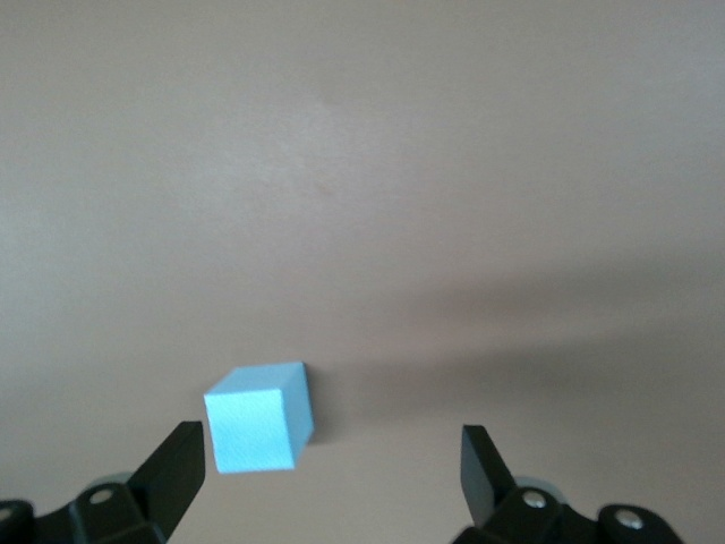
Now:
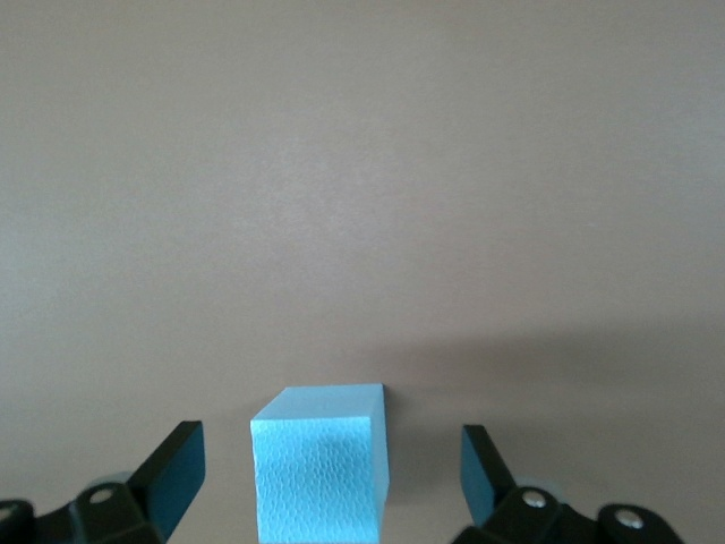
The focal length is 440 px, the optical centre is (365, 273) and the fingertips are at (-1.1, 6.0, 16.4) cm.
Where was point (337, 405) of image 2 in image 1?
[268, 380]
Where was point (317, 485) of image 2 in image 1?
[252, 435]
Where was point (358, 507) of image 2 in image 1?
[279, 446]
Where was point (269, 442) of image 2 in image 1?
[218, 409]
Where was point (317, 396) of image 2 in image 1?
[257, 374]
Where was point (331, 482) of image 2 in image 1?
[261, 432]
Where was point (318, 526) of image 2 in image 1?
[255, 460]
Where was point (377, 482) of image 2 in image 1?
[295, 430]
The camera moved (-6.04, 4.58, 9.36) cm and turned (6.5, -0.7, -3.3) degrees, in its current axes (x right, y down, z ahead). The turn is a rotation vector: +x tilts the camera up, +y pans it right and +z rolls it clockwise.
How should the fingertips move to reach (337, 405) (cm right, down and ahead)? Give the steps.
In image 1: (268, 380)
Lens distortion: small
Without the rotation = (268, 380) rotated by (-6.5, 0.7, 3.3) degrees = (263, 428)
Parallax in x = 263 - 337 = -74 px
Pixels from centre = 263 - 365 = -102 px
Depth = (focal length * move right - pixels from centre * move ahead) / parallax = (440 * (-6.04) - (-102) * 9.36) / (-74) = (-2657.6 - (-954.72)) / (-74) = -1702.88 / (-74) = 23.0 cm
Right of the camera = (x - centre x) * depth / focal length = (337 - 365) * 23.0 / 440 = -1.5 cm
Down from the camera = (y - centre y) * depth / focal length = (405 - 273) * 23.0 / 440 = 6.9 cm
Offset = (right, down, depth) - fingertips = (-1.5, 6.9, 23.0) - (-1.1, 6.0, 16.4) = (-0.4, 0.9, 6.6) cm
Between the fingers? no
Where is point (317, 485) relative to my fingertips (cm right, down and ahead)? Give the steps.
In image 1: (252, 435)
Lens distortion: small
Without the rotation = (252, 435) rotated by (-6.5, 0.7, 3.3) degrees = (241, 487)
Parallax in x = 241 - 317 = -76 px
Pixels from centre = 241 - 365 = -124 px
Depth = (focal length * move right - pixels from centre * move ahead) / parallax = (440 * (-6.04) - (-124) * 9.36) / (-76) = (-2657.6 - (-1160.64)) / (-76) = -1496.96 / (-76) = 19.7 cm
Right of the camera = (x - centre x) * depth / focal length = (317 - 365) * 19.7 / 440 = -2.1 cm
Down from the camera = (y - centre y) * depth / focal length = (485 - 273) * 19.7 / 440 = 9.5 cm
Offset = (right, down, depth) - fingertips = (-2.1, 9.5, 19.7) - (-1.1, 6.0, 16.4) = (-1.0, 3.5, 3.3) cm
Between the fingers? no
